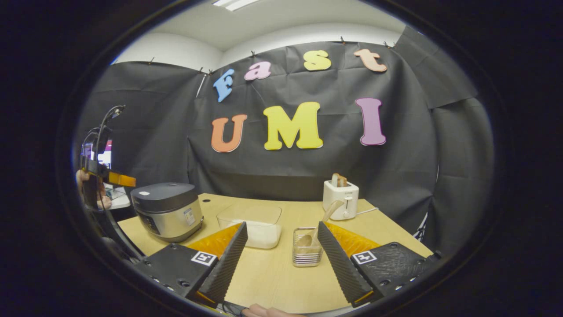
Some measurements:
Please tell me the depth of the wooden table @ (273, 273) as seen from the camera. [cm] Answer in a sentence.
In camera coordinates, the wooden table @ (273, 273) has a depth of 27.7 centimetres.
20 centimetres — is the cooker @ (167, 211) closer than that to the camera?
no
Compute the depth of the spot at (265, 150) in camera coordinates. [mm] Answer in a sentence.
From the viewpoint of this photo, the spot at (265, 150) is 895 millimetres away.
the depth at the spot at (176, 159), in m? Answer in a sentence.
The spot at (176, 159) has a depth from the camera of 0.961 metres.
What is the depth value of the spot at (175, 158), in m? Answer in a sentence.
Relative to the camera, the spot at (175, 158) sits at a depth of 0.954 metres.
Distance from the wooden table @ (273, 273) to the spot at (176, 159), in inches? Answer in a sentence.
The actual distance between the spot at (176, 159) and the wooden table @ (273, 273) is close to 45.1 inches.
